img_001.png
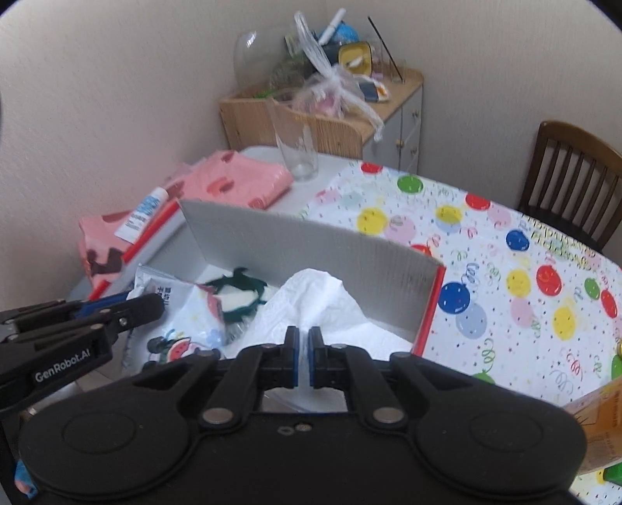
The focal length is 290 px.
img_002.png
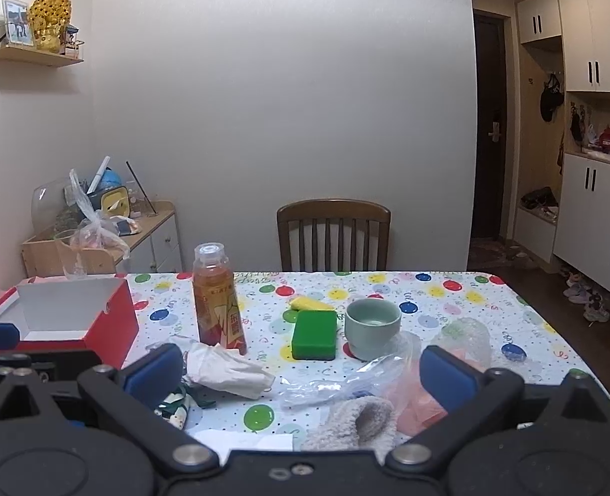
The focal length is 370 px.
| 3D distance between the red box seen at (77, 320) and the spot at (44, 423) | 0.725 m. |
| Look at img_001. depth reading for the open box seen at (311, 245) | 0.260 m. |
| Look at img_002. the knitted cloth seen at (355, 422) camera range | 0.353 m. |
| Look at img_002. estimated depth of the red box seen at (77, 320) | 0.641 m. |
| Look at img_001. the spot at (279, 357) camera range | 0.097 m. |
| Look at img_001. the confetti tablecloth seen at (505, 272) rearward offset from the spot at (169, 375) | 0.229 m. |
